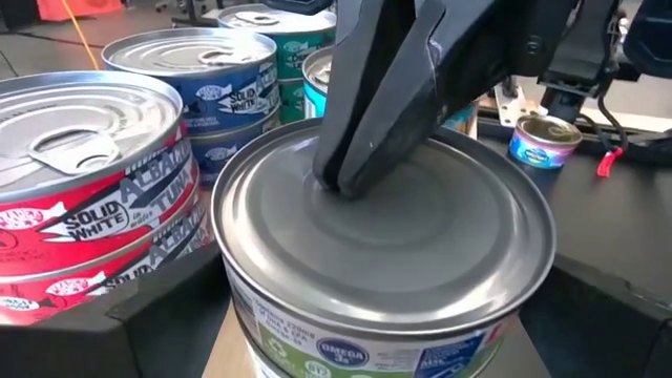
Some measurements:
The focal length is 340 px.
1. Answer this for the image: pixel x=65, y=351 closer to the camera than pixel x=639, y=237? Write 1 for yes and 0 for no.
1
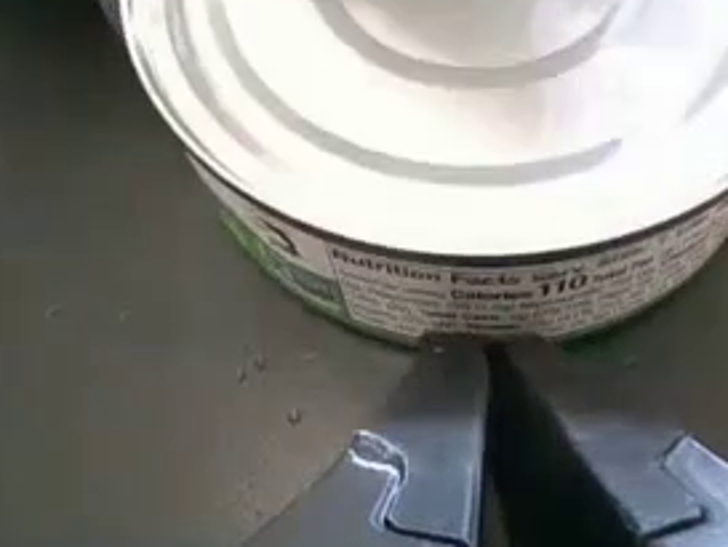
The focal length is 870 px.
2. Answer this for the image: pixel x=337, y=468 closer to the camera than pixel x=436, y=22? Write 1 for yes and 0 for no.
1
